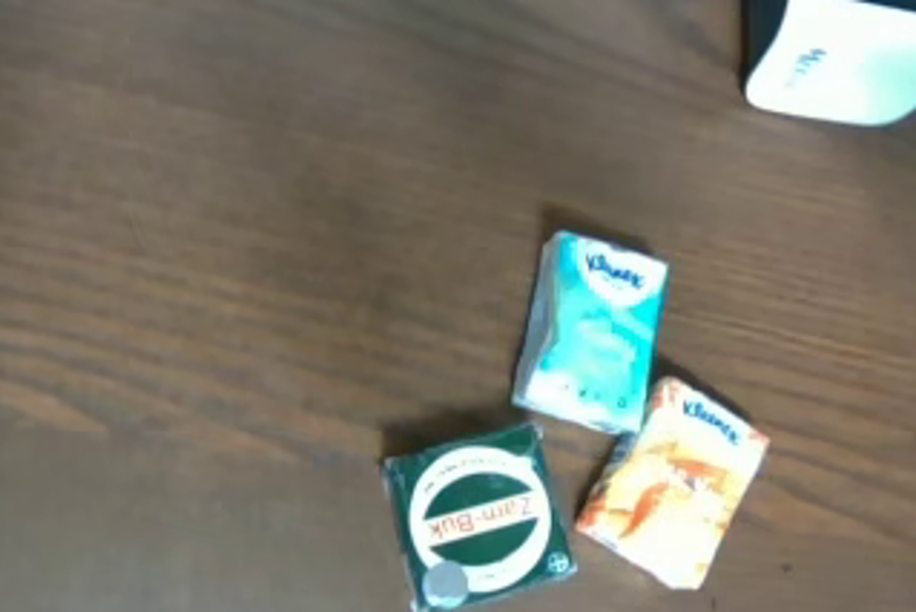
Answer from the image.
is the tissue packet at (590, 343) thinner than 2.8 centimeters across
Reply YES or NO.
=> NO
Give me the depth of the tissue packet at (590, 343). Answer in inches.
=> 14.8
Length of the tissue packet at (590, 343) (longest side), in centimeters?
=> 7.6
